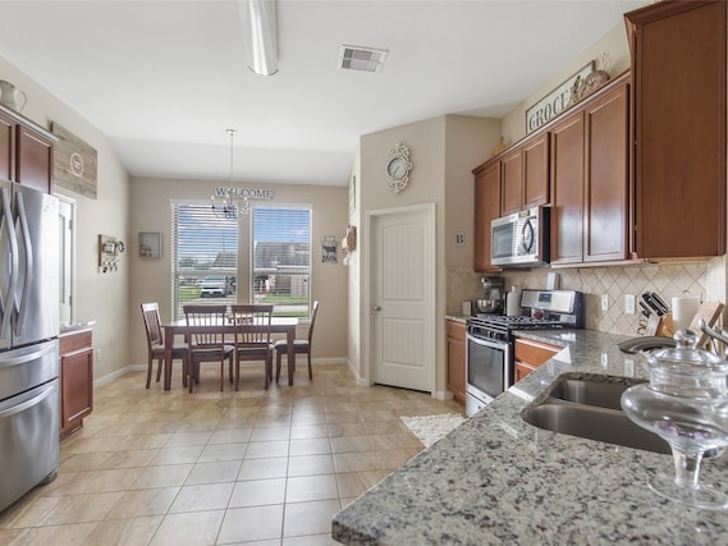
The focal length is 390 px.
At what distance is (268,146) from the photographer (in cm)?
507

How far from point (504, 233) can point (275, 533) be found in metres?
2.73

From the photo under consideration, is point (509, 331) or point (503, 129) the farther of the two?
point (503, 129)

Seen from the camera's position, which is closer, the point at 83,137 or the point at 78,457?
the point at 78,457

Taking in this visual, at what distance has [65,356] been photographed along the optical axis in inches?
118

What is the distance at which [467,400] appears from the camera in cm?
338

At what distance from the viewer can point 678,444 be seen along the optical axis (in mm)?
655

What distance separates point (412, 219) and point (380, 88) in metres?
1.39

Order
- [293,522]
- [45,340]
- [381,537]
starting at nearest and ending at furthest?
[381,537] → [293,522] → [45,340]

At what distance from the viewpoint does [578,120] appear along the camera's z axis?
245 centimetres

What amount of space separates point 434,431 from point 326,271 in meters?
3.25

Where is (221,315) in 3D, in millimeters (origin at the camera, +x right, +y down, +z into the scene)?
(-1733, 516, 4798)

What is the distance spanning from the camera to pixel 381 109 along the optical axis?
3880 millimetres

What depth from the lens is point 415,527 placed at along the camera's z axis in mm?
535

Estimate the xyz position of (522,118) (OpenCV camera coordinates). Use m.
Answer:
(1.53, -1.49, 3.66)

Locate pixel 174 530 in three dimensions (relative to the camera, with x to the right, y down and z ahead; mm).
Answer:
(-932, 1270, 1942)

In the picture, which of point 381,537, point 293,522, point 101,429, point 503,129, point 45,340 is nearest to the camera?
point 381,537

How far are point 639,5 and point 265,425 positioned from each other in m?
3.97

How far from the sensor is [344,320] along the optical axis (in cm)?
587

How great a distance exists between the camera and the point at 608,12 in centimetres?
238

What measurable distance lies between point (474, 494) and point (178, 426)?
3345 millimetres

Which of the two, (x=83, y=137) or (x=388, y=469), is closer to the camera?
(x=388, y=469)

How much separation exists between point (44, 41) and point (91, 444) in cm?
297
